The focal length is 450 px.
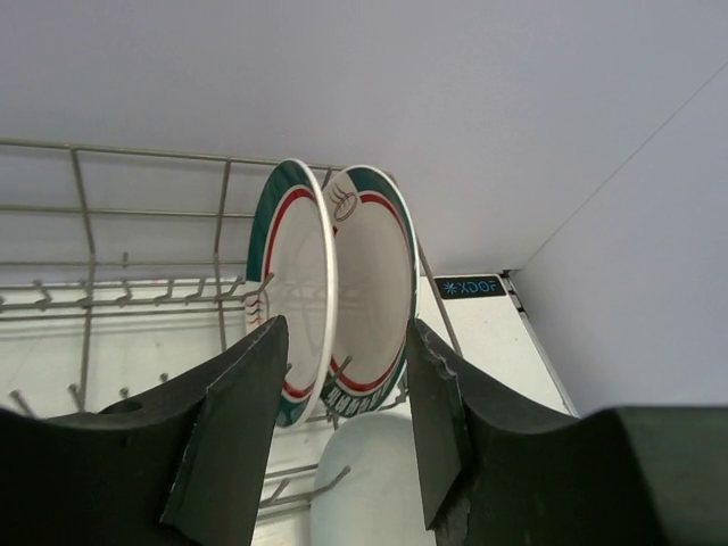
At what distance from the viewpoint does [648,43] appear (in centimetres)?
38.2

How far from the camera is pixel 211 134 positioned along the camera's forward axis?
1.118 ft

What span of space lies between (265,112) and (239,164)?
5.4 cm

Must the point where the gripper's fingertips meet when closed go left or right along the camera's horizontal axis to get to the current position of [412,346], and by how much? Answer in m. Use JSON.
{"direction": "right", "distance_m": 0.020}

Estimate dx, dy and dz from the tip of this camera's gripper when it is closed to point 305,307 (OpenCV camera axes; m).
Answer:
(-0.036, 0.004, 0.174)

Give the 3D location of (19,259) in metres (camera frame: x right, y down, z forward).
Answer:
(-0.301, -0.017, 0.385)

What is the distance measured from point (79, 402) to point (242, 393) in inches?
13.51

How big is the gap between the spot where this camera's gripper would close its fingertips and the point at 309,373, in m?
0.164

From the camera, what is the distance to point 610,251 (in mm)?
535

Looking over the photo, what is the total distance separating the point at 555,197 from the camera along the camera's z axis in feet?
1.763

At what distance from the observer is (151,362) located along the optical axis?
1.302 ft

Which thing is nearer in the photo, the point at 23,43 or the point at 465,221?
the point at 23,43

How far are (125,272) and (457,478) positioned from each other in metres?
0.429

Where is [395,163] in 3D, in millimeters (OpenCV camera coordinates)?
(29, -110, 420)

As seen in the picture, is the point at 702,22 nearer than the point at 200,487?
No

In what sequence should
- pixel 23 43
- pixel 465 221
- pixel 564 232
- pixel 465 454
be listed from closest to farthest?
pixel 465 454 → pixel 23 43 → pixel 465 221 → pixel 564 232

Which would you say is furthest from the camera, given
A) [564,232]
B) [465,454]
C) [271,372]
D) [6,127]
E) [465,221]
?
[564,232]

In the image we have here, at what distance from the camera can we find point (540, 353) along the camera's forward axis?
0.591 m

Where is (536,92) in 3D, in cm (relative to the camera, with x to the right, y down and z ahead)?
(15.3, -16.7, 39.4)

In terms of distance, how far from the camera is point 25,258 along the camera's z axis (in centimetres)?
38.6

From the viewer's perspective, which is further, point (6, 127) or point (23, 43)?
point (6, 127)

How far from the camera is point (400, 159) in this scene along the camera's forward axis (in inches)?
16.44

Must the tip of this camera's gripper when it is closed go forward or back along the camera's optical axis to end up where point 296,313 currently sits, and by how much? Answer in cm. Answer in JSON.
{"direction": "forward", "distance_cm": 19.1}

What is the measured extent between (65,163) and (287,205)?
165 mm

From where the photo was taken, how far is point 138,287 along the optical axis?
43.0 cm

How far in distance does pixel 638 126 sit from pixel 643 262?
0.148 metres

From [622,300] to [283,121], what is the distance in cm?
43.6
